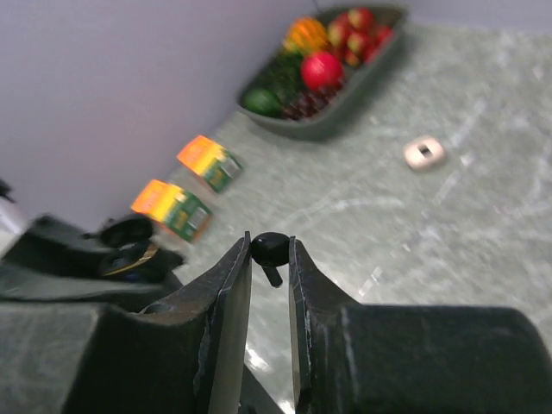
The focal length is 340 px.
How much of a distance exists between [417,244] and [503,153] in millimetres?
182

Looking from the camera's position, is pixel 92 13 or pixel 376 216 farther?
pixel 92 13

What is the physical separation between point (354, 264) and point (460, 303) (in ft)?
0.446

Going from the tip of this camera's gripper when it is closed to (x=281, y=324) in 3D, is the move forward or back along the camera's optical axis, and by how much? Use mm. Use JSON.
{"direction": "back", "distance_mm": 109}

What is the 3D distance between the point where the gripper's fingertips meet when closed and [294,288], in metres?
0.059

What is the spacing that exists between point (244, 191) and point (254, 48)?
38.2 centimetres

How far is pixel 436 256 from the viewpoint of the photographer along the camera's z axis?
0.427 meters

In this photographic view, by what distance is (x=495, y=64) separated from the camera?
56.4 cm

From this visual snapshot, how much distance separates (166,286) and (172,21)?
610mm

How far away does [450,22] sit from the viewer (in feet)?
2.188

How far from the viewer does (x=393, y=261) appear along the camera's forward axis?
0.445 meters

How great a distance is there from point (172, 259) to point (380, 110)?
0.490 meters

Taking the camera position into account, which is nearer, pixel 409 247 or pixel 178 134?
pixel 409 247

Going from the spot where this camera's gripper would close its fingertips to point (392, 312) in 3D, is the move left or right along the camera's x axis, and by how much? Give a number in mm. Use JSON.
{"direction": "right", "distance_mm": 16}

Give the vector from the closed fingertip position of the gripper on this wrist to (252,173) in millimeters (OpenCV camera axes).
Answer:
(-53, -79, 505)

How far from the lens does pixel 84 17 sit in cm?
57.4

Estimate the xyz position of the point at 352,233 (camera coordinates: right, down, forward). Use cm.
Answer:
(10.2, 4.1, 49.4)

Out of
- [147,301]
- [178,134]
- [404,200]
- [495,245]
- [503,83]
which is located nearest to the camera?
[147,301]

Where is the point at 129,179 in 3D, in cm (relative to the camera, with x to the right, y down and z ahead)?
(-33.4, -5.5, 74.0)

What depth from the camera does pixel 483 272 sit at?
15.53 inches

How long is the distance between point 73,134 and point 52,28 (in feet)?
0.587

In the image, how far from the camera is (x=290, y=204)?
0.572m

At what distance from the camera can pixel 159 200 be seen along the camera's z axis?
24.03 inches

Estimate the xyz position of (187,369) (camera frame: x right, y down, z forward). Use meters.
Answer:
(-0.014, 0.024, 0.049)

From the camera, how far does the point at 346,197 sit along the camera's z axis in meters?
0.534

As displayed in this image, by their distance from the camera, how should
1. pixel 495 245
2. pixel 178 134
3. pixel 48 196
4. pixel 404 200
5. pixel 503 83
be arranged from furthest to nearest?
pixel 178 134 → pixel 48 196 → pixel 503 83 → pixel 404 200 → pixel 495 245

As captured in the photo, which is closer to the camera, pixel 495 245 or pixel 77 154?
pixel 495 245
